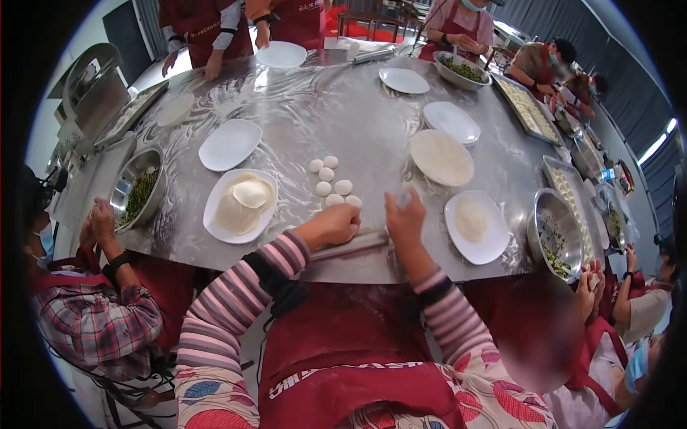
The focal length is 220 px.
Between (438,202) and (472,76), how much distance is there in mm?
792

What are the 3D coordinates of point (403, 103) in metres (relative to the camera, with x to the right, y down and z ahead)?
(0.163, -0.375, 0.651)

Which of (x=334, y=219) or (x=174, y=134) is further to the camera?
(x=174, y=134)

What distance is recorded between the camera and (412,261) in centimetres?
36.9

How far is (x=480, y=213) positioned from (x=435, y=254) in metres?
0.166

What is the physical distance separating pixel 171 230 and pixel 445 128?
0.784m

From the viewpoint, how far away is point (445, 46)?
2.834ft

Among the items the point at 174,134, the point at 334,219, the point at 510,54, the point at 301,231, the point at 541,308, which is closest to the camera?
the point at 301,231

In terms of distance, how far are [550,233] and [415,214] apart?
57.0cm

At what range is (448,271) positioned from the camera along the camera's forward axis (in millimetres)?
445

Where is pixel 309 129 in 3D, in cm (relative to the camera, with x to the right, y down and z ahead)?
(-12.5, -23.7, 56.2)

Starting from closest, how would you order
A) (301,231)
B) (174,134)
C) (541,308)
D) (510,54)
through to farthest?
(301,231) → (541,308) → (174,134) → (510,54)

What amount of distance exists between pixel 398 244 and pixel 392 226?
0.035 metres

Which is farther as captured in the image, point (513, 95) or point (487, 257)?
point (513, 95)

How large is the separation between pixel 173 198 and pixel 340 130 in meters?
0.509

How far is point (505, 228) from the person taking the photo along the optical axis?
1.558 feet

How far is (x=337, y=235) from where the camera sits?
1.136 feet

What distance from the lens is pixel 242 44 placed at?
0.781m

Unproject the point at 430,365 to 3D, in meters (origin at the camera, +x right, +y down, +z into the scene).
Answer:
(0.116, 0.231, 0.267)

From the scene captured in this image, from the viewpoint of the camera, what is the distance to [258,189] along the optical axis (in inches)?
17.50

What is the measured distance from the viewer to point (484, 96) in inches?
31.55

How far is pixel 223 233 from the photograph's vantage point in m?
0.407

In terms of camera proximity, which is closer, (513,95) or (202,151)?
(202,151)
